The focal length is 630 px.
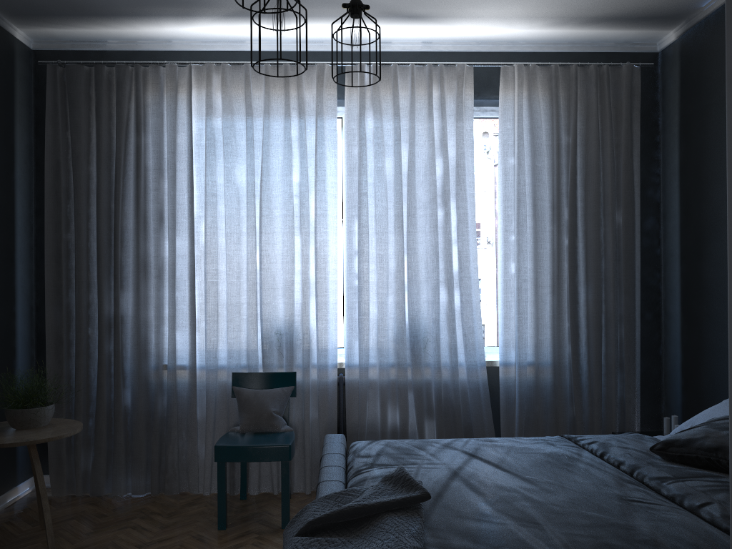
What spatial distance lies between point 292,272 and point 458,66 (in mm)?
1708

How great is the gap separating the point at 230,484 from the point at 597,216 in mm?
2929

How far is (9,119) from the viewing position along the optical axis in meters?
3.98

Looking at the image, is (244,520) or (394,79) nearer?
(244,520)

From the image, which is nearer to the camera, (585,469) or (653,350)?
(585,469)

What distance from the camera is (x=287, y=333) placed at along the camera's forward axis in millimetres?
4062

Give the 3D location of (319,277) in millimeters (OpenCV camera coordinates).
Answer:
(-296, -49, 4071)

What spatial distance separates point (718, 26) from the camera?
147 inches

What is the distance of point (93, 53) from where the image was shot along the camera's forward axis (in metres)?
4.29

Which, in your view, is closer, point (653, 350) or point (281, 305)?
point (281, 305)

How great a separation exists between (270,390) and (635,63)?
3.17 metres

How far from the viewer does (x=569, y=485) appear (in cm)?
228

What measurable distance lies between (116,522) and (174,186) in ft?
6.72

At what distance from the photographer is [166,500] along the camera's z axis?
156 inches

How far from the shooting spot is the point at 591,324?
4.15 meters

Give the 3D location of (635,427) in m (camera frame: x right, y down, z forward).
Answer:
(1.76, 0.94, 4.14)

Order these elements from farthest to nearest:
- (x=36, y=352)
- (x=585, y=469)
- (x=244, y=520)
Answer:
(x=36, y=352) → (x=244, y=520) → (x=585, y=469)

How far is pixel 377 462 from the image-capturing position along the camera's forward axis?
2.65m

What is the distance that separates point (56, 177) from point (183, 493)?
2188 millimetres

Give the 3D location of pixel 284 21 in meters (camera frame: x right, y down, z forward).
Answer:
(-0.32, -1.02, 2.47)

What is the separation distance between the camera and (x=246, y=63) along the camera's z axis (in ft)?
13.4

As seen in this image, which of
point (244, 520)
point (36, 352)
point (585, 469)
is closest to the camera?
point (585, 469)

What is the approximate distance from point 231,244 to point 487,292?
1844 mm
